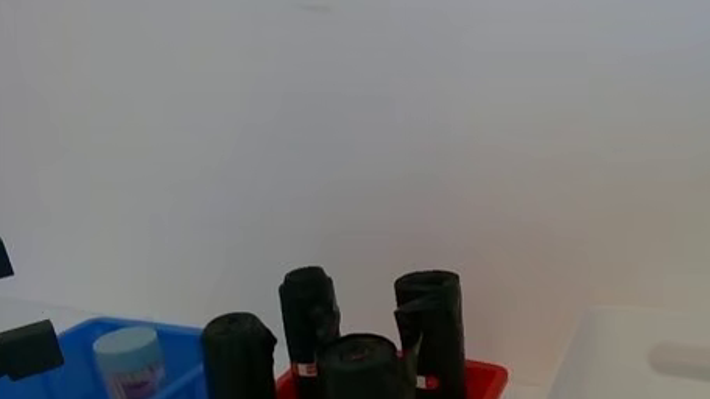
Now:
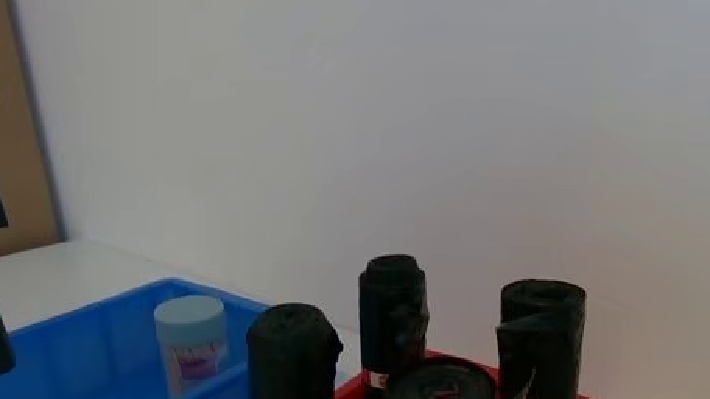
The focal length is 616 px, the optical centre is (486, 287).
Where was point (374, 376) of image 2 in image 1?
[302, 367]
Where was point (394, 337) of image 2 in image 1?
[315, 332]
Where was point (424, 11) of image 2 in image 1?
[301, 61]
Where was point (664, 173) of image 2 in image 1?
[514, 176]
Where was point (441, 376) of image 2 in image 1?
[355, 346]
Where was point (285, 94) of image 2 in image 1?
[183, 139]
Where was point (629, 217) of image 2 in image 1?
[493, 213]
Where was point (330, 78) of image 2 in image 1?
[224, 123]
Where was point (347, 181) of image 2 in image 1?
[252, 210]
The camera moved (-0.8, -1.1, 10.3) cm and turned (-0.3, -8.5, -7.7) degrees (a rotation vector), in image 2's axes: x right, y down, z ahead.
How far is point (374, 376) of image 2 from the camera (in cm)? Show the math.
Match in image 1: (302, 367)
Lens distortion: small
Without the rotation = (302, 367) rotated by (0.3, 8.5, 7.7) degrees = (389, 343)
Disparity in y = 343 - 376 = -33 px
Pixels from centre = 343 - 287 = 56 px
Depth = (focal length × move down - pixels from centre × move ahead) / disparity = (616 × (-1.1) - 56 × 10.3) / (-33) = (-677.6 - 576.8) / (-33) = -1254.4 / (-33) = 38.0 cm
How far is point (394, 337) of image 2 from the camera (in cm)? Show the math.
Match in image 1: (315, 332)
Lens distortion: small
Without the rotation = (315, 332) rotated by (0.3, 8.5, 7.7) degrees = (406, 311)
Disparity in y = 311 - 337 = -26 px
Pixels from centre = 311 - 287 = 24 px
Depth = (focal length × move down - pixels from centre × move ahead) / disparity = (616 × (-1.1) - 24 × 10.3) / (-26) = (-677.6 - 247.2) / (-26) = -924.8 / (-26) = 35.6 cm
